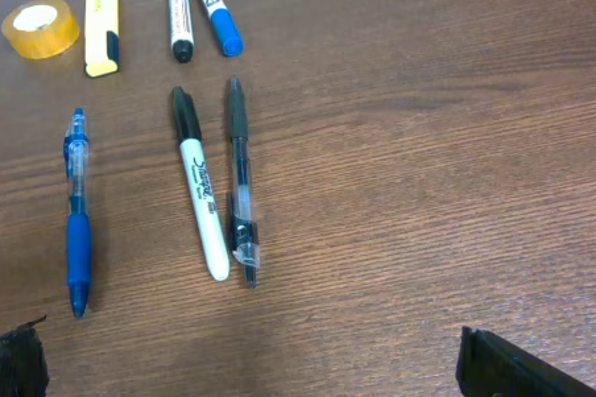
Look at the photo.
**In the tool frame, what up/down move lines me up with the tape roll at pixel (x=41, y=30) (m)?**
Move the gripper 0.050 m up.

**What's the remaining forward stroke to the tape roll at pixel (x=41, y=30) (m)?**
Around 0.272 m to go.

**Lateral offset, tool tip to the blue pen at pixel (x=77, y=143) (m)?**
Roughly 0.112 m left.

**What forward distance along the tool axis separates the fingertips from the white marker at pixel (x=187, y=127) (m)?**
0.177 m in the pointing direction.

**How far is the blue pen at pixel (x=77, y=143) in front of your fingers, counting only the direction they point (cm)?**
Approximately 18.1 cm.

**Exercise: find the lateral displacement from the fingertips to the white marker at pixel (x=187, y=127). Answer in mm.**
Approximately 42 mm left.

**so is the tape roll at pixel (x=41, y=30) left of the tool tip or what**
Yep.

